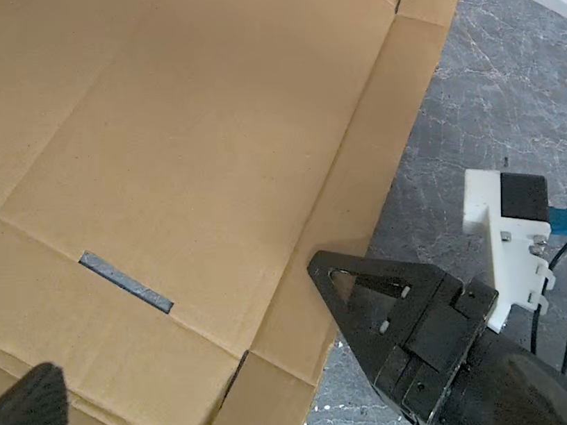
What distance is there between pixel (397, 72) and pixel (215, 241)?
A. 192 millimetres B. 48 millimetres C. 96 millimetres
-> A
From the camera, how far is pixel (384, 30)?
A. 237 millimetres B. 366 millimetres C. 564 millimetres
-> B
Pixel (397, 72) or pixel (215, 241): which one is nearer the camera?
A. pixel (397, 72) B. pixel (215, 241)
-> B
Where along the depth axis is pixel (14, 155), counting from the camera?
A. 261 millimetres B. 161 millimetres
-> A
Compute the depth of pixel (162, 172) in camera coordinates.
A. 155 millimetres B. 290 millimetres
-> B
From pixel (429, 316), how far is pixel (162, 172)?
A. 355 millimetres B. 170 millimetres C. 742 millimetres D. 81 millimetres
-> B
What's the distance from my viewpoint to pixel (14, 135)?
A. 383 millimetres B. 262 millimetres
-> B
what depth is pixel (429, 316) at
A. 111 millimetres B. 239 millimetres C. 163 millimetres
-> B
